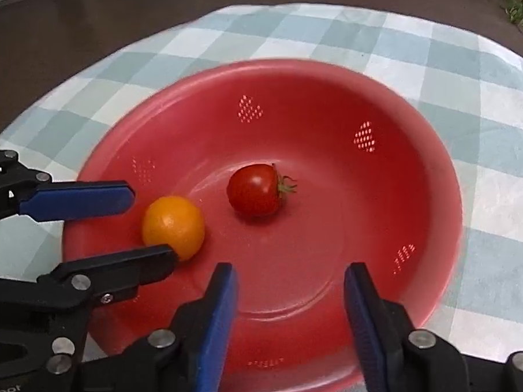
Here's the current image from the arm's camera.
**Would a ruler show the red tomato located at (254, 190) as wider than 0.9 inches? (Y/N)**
Y

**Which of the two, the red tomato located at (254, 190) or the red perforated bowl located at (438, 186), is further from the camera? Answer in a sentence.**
As for the red tomato located at (254, 190) and the red perforated bowl located at (438, 186), the farther away is the red tomato.

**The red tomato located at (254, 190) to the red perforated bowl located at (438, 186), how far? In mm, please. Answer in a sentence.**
A string stretched from the red tomato located at (254, 190) to the red perforated bowl located at (438, 186) would measure 99 millimetres.

